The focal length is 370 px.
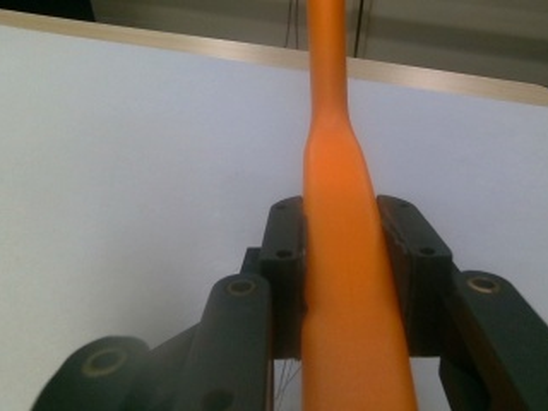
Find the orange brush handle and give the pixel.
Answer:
[333,172]

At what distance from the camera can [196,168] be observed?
0.237m

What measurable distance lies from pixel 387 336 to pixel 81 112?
11.45 inches

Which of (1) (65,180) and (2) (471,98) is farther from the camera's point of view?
(2) (471,98)

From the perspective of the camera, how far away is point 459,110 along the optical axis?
11.24 inches

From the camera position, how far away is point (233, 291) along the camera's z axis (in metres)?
0.072

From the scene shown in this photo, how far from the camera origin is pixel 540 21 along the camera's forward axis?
1.069 m

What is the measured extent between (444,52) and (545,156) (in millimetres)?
1188

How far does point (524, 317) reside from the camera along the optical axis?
0.057 metres

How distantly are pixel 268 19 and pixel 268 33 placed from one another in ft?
0.150

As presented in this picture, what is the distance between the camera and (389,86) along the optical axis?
0.317 meters

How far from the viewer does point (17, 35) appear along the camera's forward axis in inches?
16.26

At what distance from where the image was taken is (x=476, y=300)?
2.47 inches

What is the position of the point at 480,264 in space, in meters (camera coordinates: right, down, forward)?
(0.101, 0.029, 0.174)

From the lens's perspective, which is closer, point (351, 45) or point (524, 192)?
point (524, 192)

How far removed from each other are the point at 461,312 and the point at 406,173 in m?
0.176

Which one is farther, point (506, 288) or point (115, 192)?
point (115, 192)

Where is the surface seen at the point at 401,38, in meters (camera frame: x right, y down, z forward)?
(0.448, -0.586, 1.264)
